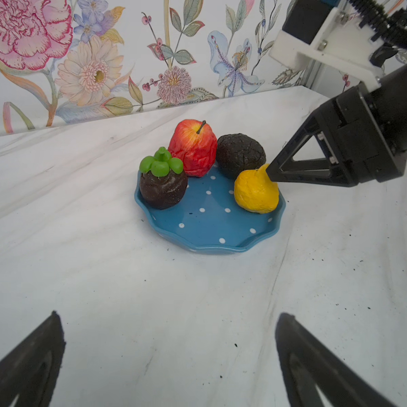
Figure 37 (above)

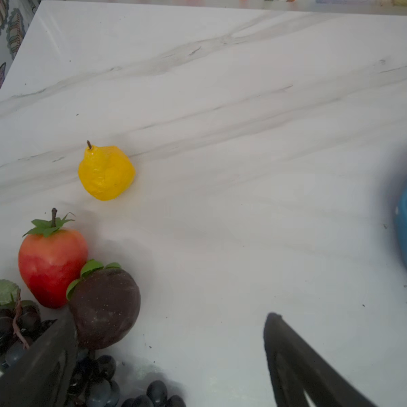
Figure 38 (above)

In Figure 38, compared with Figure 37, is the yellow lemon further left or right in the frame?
left
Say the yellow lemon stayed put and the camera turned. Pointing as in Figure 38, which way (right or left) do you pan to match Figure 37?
left
